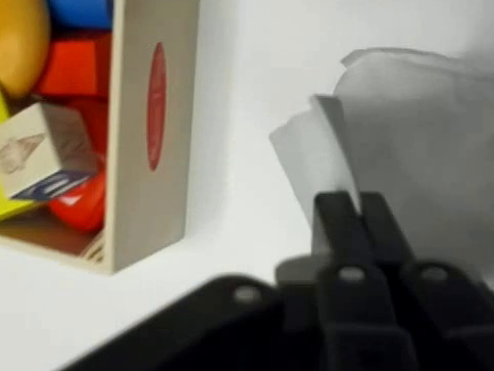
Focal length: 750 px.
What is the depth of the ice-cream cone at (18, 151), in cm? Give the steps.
Real span: about 2.1 cm
Endpoints: (2, 168), (37, 133)
Span in the image = sqrt((37 - 2)^2 + (168 - 133)^2) = 49 px
Depth = focal length * real span / span in the image = 750 * 2.1 / 49 = 32.1 cm
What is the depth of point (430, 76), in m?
0.173
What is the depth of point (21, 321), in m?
0.419
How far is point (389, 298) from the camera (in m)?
0.120
